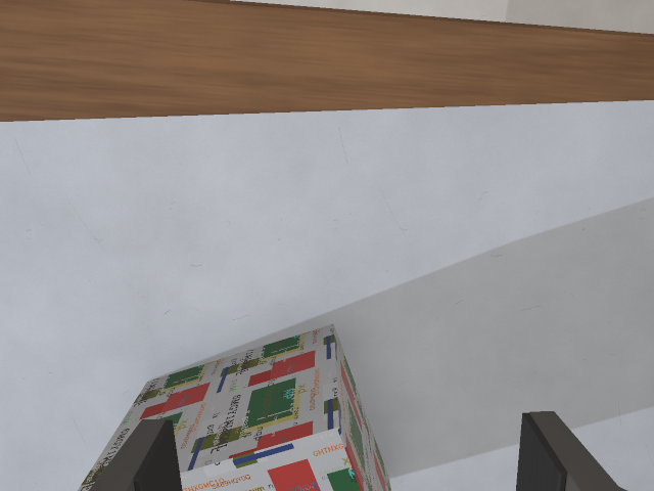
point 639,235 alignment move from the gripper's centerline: 15.9 cm right, 2.2 cm up.
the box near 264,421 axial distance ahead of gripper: 6.8 cm.
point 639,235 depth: 25.5 cm.
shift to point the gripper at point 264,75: 3.8 cm left, 10.3 cm up.
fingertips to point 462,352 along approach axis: 14.4 cm.
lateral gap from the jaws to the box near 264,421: 3.3 cm left.
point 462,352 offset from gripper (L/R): 7.0 cm right.
